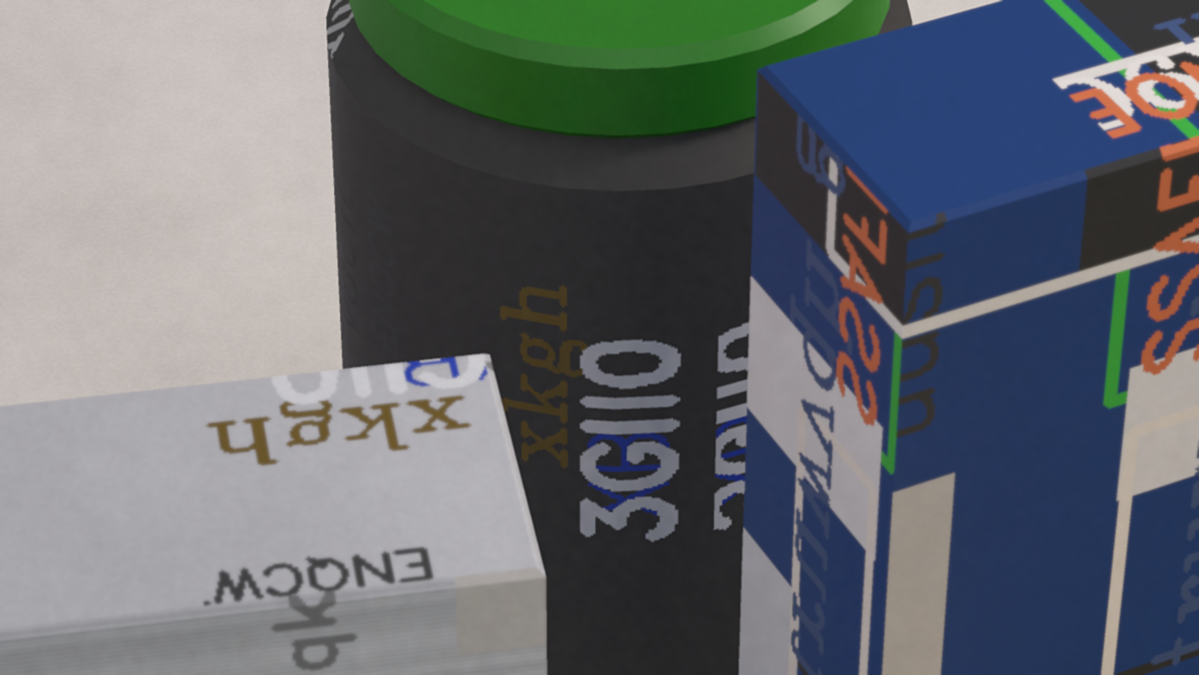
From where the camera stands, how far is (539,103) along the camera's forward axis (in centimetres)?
56.2

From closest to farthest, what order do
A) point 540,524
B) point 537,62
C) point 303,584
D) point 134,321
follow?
1. point 303,584
2. point 537,62
3. point 540,524
4. point 134,321

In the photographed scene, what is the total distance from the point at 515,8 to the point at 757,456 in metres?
0.086

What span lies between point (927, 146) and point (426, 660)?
3.65 inches

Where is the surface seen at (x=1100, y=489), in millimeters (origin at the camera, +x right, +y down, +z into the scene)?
(61, 18, 495)

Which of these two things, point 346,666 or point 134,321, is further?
point 134,321

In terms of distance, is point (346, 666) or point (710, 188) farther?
point (710, 188)

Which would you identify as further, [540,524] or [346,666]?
[540,524]

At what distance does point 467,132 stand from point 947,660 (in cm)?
11.5

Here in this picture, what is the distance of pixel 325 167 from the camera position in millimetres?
776

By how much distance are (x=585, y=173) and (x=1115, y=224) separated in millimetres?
114

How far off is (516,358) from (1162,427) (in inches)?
4.83

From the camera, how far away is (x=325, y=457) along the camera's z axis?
1.399 ft

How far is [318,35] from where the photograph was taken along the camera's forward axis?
2.664 ft

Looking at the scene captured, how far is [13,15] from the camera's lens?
2.682 feet

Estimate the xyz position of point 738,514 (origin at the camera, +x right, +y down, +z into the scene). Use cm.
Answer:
(2.1, 2.6, 60.6)

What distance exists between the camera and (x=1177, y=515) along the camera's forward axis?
19.86 inches

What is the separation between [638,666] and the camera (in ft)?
2.033

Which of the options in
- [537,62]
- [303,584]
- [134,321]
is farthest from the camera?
[134,321]

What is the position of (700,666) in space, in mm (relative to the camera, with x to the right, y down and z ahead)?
(15, 50, 622)

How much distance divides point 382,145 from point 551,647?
0.087 meters

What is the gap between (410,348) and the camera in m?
0.598

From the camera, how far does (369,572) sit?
0.412 metres
